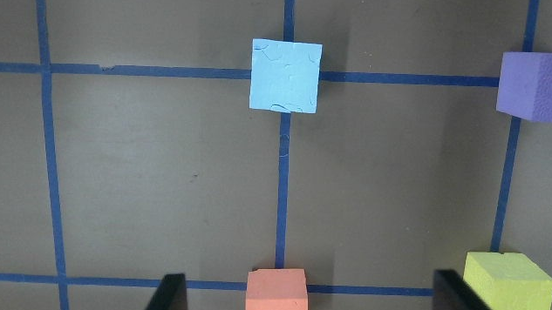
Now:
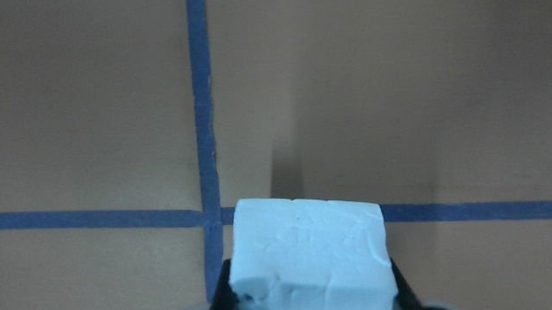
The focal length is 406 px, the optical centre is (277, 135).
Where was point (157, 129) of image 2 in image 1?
[17, 18]
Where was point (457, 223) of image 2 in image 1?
[173, 78]
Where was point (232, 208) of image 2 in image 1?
[57, 64]
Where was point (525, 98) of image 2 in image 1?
[202, 14]
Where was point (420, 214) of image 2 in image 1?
[154, 73]
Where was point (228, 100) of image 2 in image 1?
[54, 5]
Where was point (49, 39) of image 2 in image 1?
out of view
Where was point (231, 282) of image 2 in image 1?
on the gripper
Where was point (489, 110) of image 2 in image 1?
[185, 19]
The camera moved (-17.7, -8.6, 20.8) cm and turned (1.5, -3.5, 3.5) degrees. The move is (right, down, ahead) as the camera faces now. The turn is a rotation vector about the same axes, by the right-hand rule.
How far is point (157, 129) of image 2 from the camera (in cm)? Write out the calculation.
Same point in image 1: (17, 18)
Lens distortion: small
Corrected for the turn = (17, 18) rotated by (-1.5, 3.5, -3.5) degrees = (46, 48)
Disparity in x = 46 - 157 = -111 px
Pixels from centre = 46 - 277 = -231 px
Depth = (focal length × move right - pixels from centre × move ahead) / disparity = (406 × (-17.7) - (-231) × 20.8) / (-111) = (-7186.2 - (-4804.8)) / (-111) = -2381.4 / (-111) = 21.5 cm
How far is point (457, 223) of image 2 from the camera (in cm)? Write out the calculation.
Same point in image 1: (173, 78)
Lens distortion: small
Corrected for the turn = (173, 78) rotated by (-1.5, 3.5, -3.5) degrees = (196, 95)
Disparity in x = 196 - 457 = -261 px
Pixels from centre = 196 - 277 = -81 px
Depth = (focal length × move right - pixels from centre × move ahead) / disparity = (406 × (-17.7) - (-81) × 20.8) / (-261) = (-7186.2 - (-1684.8)) / (-261) = -5501.4 / (-261) = 21.1 cm
